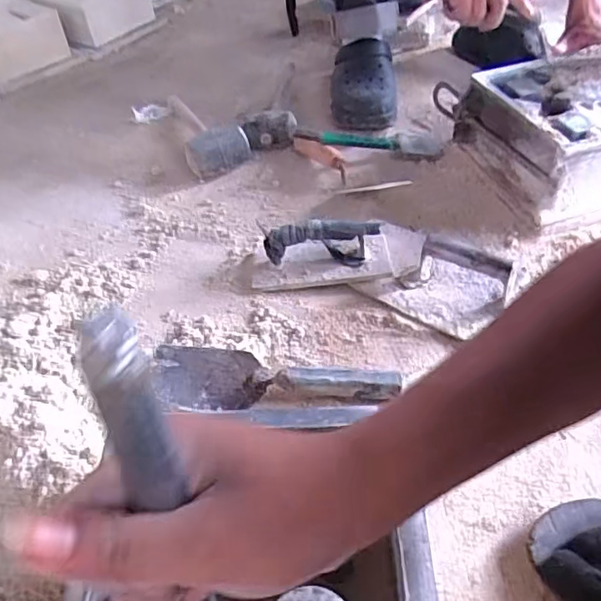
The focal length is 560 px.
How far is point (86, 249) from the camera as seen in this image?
80.0cm

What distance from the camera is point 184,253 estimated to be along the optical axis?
0.790 m

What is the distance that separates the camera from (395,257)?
2.433ft

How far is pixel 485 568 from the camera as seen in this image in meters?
0.479

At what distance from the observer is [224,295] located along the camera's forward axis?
0.714m

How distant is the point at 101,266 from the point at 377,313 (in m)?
0.386

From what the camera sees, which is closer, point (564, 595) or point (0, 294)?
point (564, 595)

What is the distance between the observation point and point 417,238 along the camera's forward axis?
75.7 centimetres

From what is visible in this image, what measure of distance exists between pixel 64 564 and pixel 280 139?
859mm

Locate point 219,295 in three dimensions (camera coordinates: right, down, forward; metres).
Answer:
(-0.103, -0.007, 0.715)

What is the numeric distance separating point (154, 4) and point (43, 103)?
44.2 cm

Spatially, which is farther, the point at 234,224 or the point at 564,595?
the point at 234,224

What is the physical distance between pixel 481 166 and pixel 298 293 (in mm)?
379

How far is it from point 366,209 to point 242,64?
1.684ft

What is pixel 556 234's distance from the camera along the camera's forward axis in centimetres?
77.0

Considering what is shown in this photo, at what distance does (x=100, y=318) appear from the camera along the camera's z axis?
701mm

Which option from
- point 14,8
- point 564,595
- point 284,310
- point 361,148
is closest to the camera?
point 564,595

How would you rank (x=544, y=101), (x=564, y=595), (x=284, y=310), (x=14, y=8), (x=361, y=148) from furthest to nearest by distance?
(x=14, y=8)
(x=361, y=148)
(x=544, y=101)
(x=284, y=310)
(x=564, y=595)

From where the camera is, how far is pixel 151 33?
129.0cm

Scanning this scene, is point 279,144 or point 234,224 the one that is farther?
point 279,144

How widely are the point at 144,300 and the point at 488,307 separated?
0.431 meters

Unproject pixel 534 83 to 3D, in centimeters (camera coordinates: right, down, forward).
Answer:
(35.1, -32.4, 83.6)

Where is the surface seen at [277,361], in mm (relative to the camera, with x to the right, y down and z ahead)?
(-26, 69, 639)
